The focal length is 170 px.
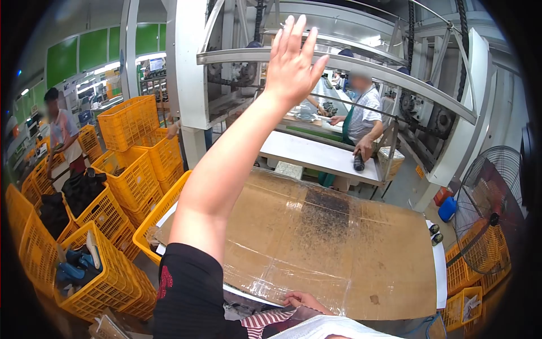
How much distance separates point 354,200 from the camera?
855mm

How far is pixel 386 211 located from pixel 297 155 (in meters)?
0.603

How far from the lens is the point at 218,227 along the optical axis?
0.756 feet

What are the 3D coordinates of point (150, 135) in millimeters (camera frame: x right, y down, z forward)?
(-1544, -406, 1861)

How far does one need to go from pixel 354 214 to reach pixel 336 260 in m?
0.286

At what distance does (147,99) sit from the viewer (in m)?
1.466

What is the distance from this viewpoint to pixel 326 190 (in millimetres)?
906

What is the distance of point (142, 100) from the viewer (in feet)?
4.755

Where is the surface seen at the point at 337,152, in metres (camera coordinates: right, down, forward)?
(0.397, -0.081, 0.963)

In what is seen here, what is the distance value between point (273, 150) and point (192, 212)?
771 mm

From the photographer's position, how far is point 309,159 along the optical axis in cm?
89.0

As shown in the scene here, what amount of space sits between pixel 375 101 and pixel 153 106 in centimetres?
218.2

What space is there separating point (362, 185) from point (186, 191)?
8.308ft

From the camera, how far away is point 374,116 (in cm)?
101.2

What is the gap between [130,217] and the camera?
1.304 m

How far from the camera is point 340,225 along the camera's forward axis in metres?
0.714

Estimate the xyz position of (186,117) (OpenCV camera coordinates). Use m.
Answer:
(-0.303, -0.178, 0.567)

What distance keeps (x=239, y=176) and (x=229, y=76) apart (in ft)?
2.593
